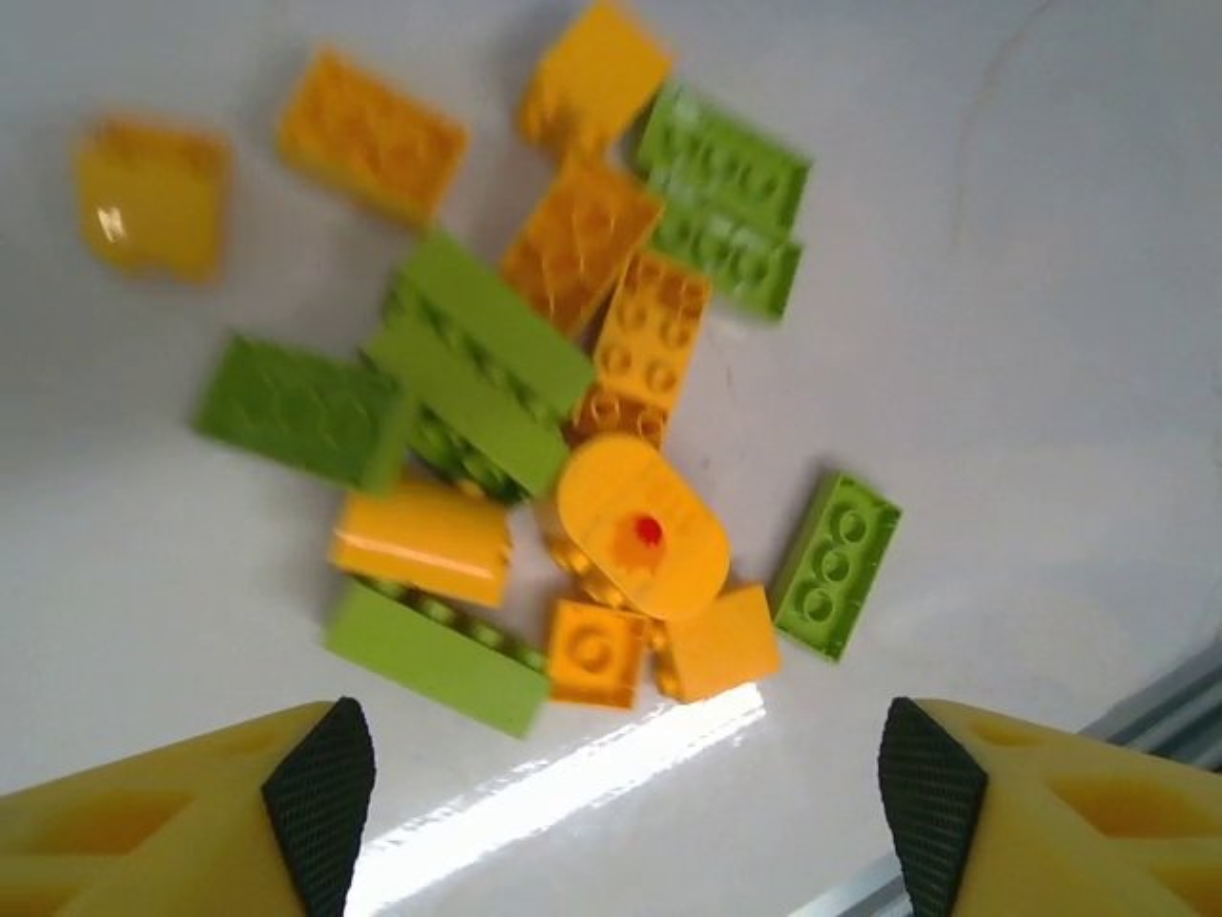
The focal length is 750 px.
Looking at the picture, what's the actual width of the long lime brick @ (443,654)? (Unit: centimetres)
Approximately 2.4 centimetres

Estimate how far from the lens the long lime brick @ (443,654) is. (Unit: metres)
Approximately 0.206 metres

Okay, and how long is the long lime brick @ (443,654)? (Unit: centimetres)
Approximately 6.3 centimetres

